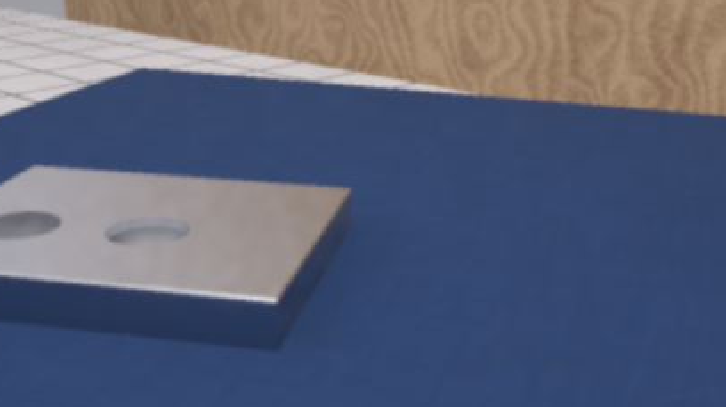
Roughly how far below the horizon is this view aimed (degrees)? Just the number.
19
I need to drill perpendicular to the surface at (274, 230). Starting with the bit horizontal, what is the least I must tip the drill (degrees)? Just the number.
90
